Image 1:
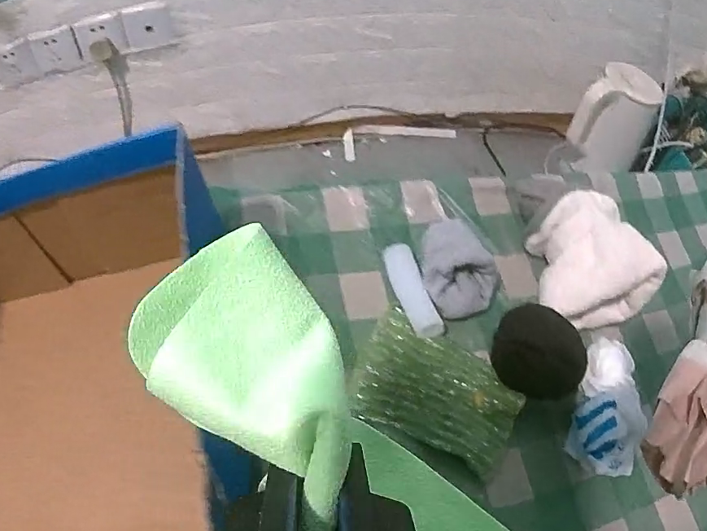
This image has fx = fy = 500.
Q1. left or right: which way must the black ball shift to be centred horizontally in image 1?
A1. left

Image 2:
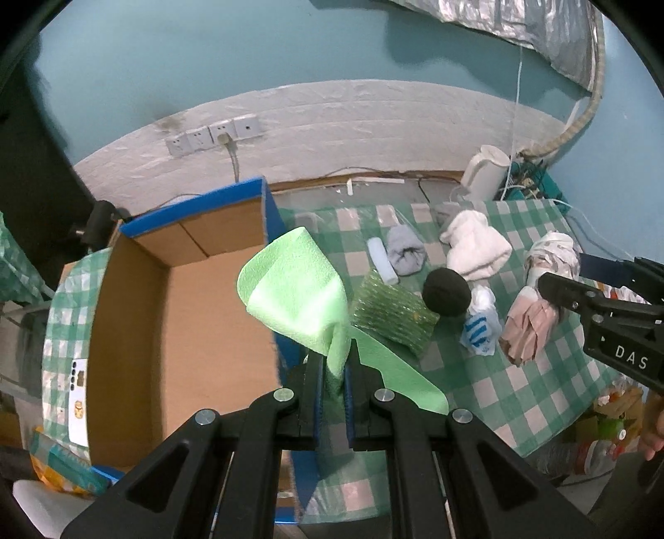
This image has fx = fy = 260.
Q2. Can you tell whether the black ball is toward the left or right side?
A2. right

